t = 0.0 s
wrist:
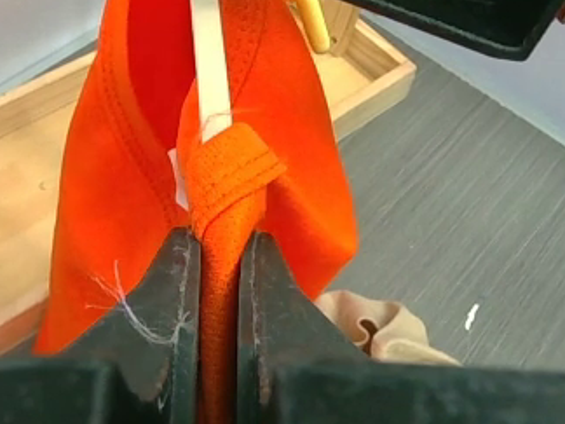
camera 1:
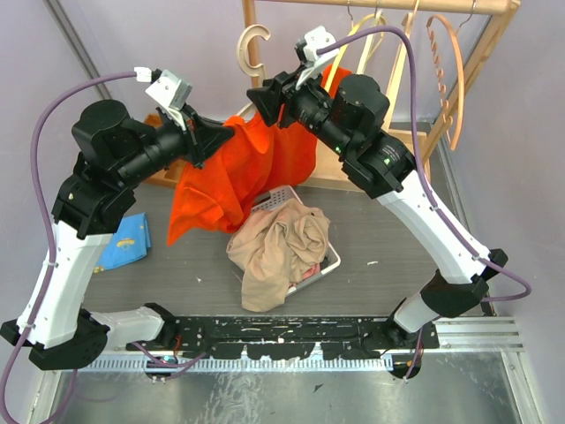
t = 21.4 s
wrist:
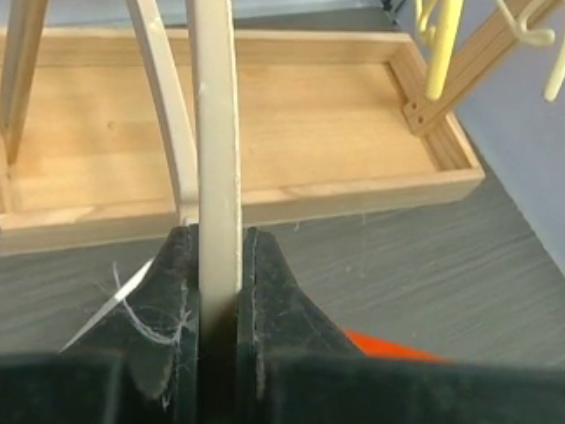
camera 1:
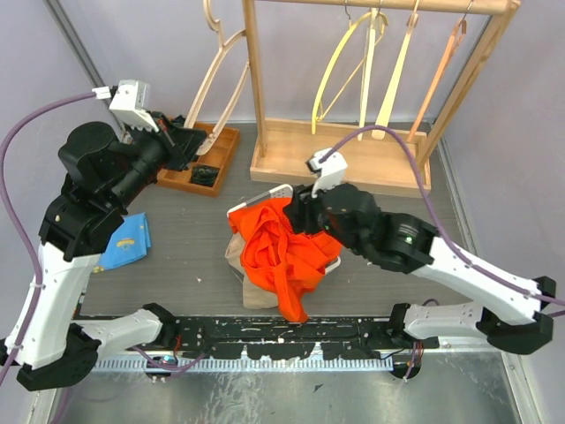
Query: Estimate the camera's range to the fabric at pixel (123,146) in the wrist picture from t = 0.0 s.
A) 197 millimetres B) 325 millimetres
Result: A)
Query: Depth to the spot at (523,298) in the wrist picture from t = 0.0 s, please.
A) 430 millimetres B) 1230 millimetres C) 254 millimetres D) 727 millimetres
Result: D)
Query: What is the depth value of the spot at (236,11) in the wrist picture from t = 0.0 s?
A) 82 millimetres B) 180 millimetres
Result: B)
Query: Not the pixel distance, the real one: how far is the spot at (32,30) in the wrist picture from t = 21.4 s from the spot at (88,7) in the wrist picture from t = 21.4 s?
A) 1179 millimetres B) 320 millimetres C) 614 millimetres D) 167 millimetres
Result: B)
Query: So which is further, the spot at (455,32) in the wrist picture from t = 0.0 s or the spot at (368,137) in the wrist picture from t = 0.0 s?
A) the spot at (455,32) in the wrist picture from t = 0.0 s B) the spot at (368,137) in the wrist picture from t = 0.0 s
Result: B)
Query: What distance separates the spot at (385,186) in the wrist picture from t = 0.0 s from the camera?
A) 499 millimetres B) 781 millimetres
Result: B)
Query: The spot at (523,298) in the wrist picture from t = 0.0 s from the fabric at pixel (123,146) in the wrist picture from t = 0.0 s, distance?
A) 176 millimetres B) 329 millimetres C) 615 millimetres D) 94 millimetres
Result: C)
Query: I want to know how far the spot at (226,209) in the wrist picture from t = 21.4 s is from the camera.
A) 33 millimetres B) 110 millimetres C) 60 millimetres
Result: B)
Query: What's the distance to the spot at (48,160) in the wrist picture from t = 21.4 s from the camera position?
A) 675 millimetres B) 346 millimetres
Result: A)
